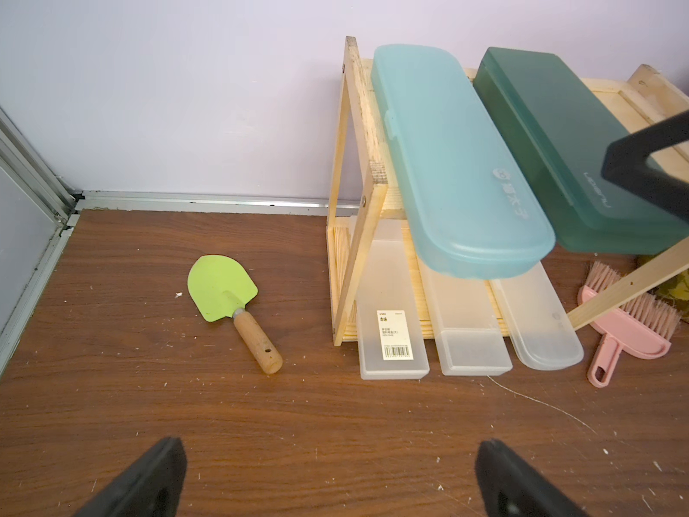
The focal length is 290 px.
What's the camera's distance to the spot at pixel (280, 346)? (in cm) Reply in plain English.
The depth is 34.2 centimetres.

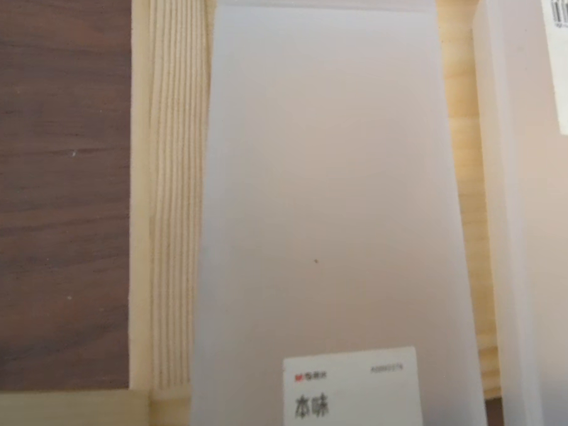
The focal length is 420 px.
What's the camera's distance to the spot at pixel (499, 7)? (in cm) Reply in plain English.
The depth is 13.7 centimetres.

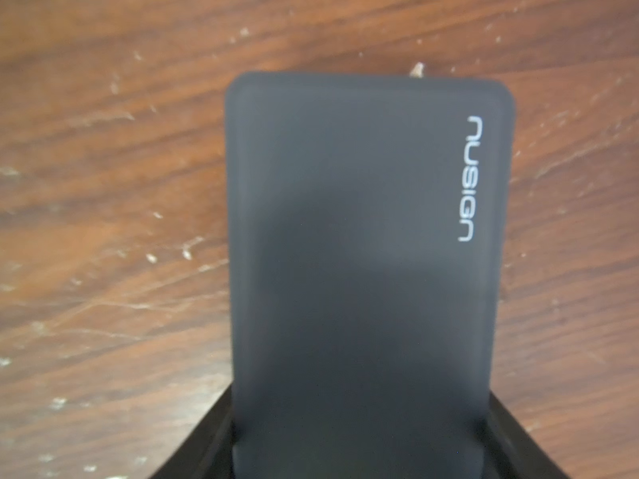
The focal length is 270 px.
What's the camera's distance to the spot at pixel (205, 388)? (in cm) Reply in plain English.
The depth is 9.9 centimetres.

